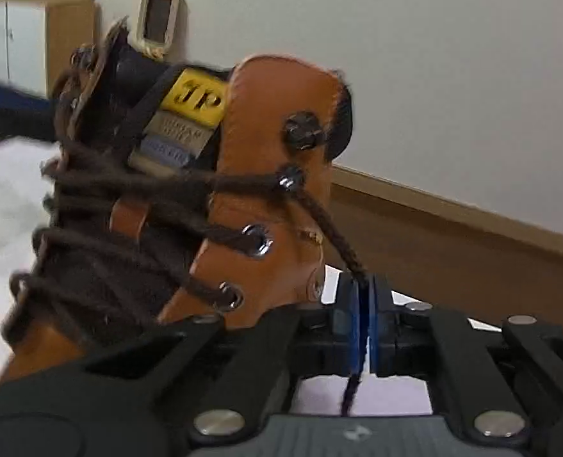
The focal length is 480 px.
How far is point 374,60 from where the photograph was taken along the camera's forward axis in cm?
163.7

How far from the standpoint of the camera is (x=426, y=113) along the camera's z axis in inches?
64.42

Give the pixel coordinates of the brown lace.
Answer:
(332, 234)

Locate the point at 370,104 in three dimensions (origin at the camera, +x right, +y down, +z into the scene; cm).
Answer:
(33.0, -46.5, 172.5)

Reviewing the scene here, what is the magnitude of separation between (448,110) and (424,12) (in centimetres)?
36.5

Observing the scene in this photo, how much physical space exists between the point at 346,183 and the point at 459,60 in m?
0.669

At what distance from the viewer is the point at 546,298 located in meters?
1.356

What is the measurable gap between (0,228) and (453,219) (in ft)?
5.431

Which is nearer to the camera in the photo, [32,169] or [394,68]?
[32,169]

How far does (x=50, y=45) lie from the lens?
6.285ft

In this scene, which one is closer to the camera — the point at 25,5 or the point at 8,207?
the point at 8,207

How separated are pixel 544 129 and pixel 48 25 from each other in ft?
6.976

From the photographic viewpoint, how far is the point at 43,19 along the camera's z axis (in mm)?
1830

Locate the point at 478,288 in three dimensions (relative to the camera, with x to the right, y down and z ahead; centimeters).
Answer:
(60.5, 19.9, 139.0)

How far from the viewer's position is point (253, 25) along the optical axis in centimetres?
179.9

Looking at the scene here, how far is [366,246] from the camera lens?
5.096 ft

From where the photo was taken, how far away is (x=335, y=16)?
1.626 metres

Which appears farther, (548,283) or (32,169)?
(548,283)
